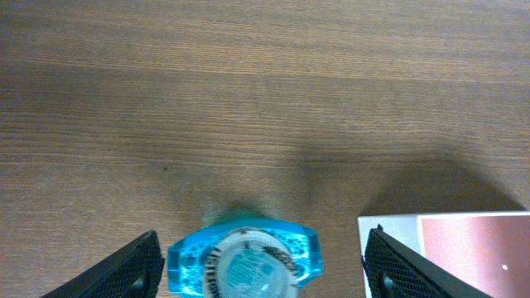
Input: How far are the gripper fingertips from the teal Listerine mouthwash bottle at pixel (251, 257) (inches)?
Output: 0.4
